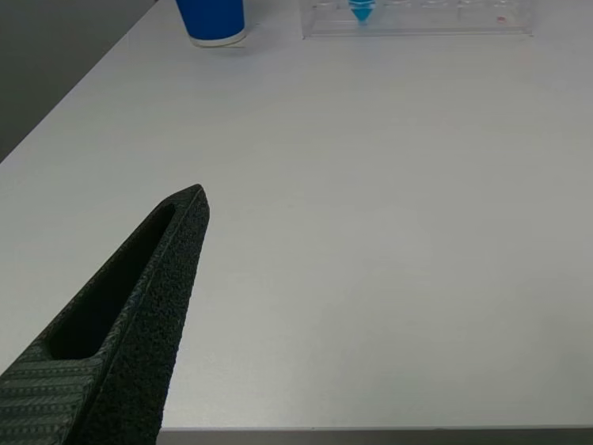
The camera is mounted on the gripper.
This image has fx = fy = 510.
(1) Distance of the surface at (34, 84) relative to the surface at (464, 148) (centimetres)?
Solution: 78.8
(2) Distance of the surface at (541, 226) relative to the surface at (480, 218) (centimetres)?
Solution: 3.7
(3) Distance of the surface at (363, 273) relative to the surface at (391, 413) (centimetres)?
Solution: 8.4
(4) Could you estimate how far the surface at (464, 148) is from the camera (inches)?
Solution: 14.1
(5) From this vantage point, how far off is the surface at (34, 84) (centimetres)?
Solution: 90.2
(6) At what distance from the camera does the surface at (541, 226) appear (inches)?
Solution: 11.5
